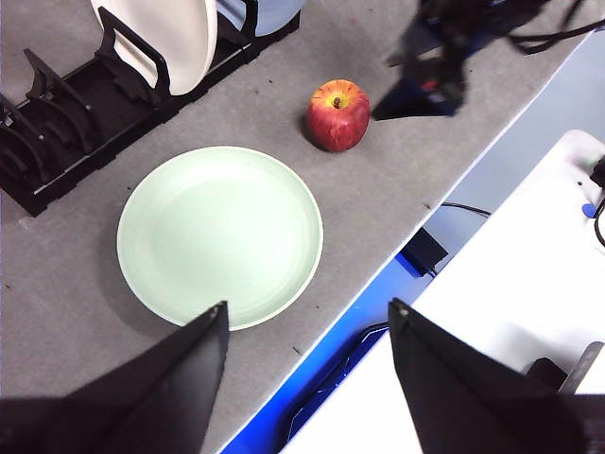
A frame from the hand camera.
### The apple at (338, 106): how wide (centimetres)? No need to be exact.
7 centimetres

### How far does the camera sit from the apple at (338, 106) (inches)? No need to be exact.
18 inches

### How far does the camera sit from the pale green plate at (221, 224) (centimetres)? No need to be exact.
45 centimetres

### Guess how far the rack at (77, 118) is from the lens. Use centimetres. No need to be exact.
46 centimetres

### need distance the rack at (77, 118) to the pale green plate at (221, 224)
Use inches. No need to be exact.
8 inches

